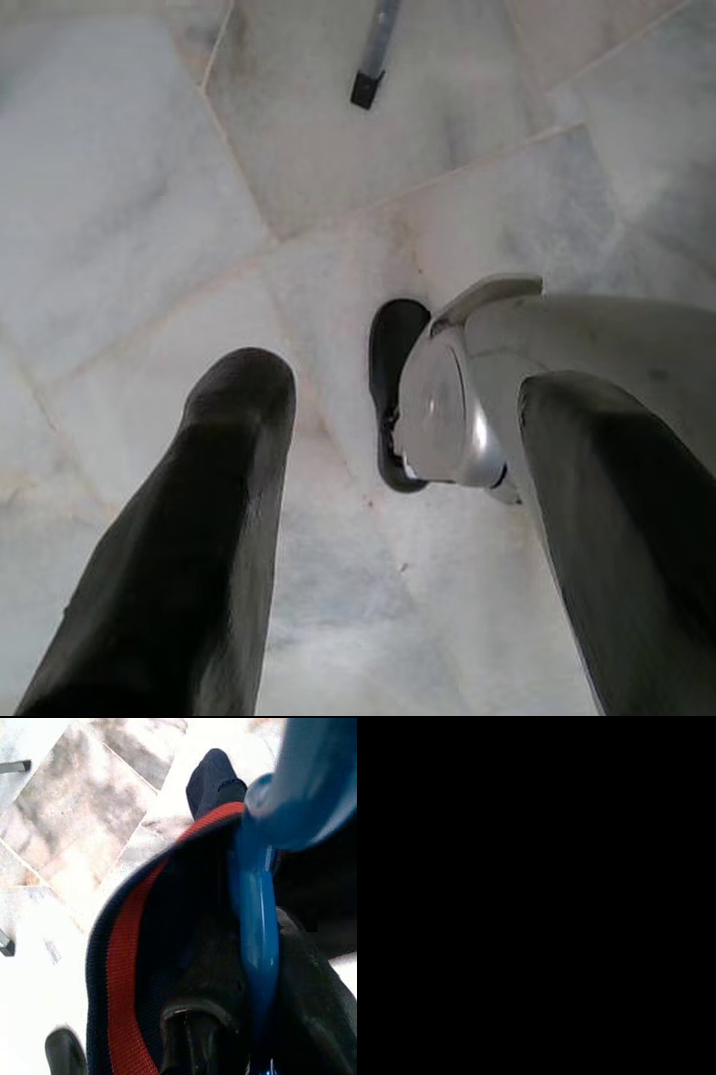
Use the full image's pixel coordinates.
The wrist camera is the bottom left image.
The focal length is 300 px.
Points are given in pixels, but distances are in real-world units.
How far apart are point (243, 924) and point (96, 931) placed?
0.04 meters

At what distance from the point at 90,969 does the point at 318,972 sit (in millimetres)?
57

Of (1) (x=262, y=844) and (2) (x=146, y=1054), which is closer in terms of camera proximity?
(1) (x=262, y=844)

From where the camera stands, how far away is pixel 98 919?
3.24 inches

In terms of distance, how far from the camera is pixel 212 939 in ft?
0.22

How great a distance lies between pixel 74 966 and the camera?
2.300 ft

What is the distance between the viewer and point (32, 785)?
79.4cm

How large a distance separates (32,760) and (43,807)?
0.14 m

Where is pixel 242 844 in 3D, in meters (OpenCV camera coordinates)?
(0.014, -0.011, 0.066)

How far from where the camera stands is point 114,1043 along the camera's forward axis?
86 mm

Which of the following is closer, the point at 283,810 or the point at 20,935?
the point at 283,810

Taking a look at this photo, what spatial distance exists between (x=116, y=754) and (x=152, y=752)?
0.09m

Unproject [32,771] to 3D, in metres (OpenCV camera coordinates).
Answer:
(-0.379, -0.327, 0.802)

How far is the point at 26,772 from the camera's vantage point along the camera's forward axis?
80.4 centimetres

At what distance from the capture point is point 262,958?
0.200 ft

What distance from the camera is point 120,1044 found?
0.09 meters

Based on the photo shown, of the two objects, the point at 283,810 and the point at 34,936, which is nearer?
the point at 283,810
